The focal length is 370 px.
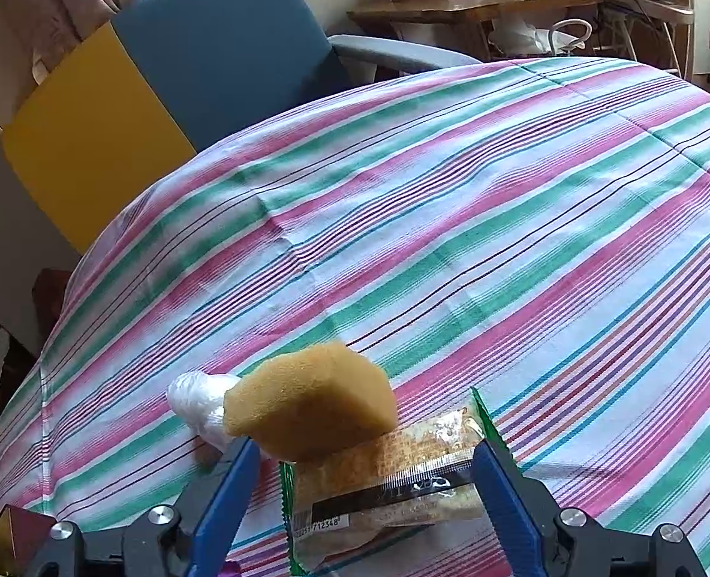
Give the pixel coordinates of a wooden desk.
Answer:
[474, 7]

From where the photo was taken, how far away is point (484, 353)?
178mm

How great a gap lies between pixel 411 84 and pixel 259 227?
0.223 metres

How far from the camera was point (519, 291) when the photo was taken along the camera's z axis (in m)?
0.192

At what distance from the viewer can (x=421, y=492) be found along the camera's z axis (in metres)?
0.118

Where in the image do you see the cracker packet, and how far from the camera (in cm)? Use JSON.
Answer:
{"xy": [390, 487], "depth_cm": 12.5}

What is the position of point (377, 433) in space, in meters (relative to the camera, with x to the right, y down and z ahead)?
(0.010, 0.062, 0.150)

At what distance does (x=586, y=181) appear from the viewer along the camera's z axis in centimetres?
22.0

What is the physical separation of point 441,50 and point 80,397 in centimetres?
65.7

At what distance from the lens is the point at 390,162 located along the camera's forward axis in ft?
0.981

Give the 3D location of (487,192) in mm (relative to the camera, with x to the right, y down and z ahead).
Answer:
(92, -70, 242)

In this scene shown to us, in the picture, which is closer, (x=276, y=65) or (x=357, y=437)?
(x=357, y=437)

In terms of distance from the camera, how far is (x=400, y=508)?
0.116 meters

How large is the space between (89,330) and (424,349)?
1.106ft

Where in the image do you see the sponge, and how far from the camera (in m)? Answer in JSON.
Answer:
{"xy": [313, 403], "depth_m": 0.126}

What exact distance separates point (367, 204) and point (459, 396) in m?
0.163

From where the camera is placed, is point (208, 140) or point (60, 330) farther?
point (208, 140)

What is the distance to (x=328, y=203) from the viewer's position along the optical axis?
0.963ft

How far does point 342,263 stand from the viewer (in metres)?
0.249

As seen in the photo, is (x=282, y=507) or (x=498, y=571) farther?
(x=282, y=507)
